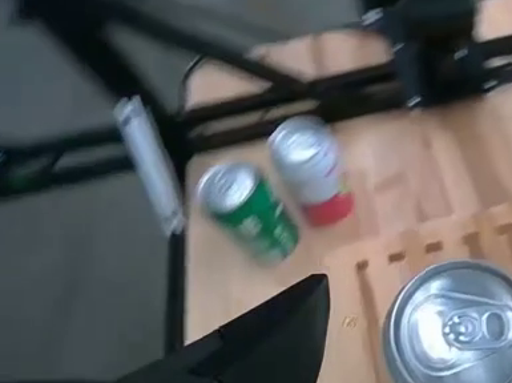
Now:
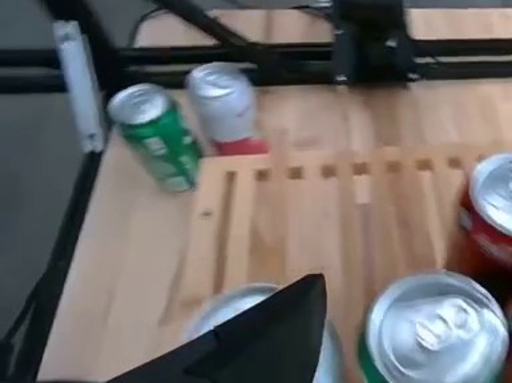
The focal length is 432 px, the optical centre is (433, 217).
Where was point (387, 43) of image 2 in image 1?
[457, 55]
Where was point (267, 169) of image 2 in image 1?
[402, 251]
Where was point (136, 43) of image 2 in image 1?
[188, 100]
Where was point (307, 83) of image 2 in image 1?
[376, 112]
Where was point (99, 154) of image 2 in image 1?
[181, 236]
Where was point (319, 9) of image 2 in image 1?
[369, 26]
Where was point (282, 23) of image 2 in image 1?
[331, 47]
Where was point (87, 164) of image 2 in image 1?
[173, 246]
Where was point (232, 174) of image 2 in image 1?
[363, 264]
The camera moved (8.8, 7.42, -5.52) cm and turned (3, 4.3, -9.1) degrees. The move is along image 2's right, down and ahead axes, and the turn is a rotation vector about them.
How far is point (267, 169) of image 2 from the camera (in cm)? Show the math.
Same point in image 1: (402, 251)
Lens distortion: small
Without the rotation = (402, 251) rotated by (-3, -4.3, 9.1) degrees = (362, 266)
Disparity in y = 266 - 169 = 97 px
Pixels from centre = 266 - 217 = 49 px
Depth = (focal length * move down - pixels from centre * move ahead) / disparity = (432 * 7.42 - 49 * (-5.52)) / 97 = (3205.44 - (-270.48)) / 97 = 3475.92 / 97 = 35.8 cm
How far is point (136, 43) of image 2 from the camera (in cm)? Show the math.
Same point in image 1: (188, 100)
Lens distortion: too large to triangulate
Estimated depth: about 65.3 cm
